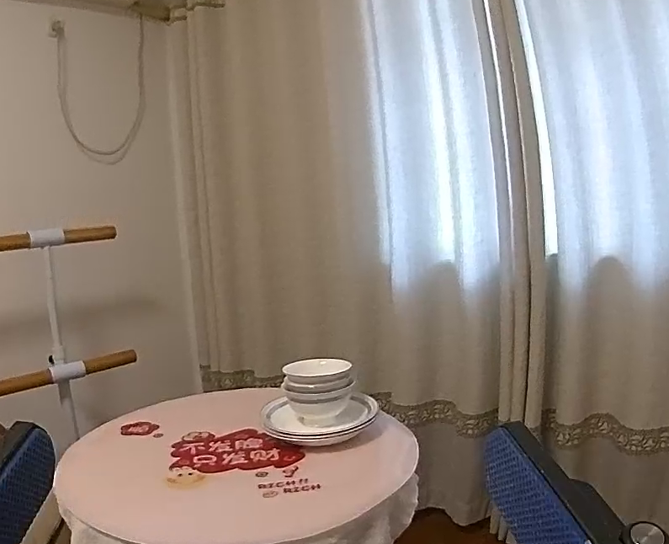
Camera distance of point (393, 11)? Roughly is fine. Depth: 160 centimeters.
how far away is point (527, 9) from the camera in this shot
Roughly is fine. Point (527, 9) sits about 131 centimeters away.
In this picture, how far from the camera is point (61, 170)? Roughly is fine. The depth is 197 centimeters.
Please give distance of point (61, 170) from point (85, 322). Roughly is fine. Around 68 centimeters.
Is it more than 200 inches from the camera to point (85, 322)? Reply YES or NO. NO
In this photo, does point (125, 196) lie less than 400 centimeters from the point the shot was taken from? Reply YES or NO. YES
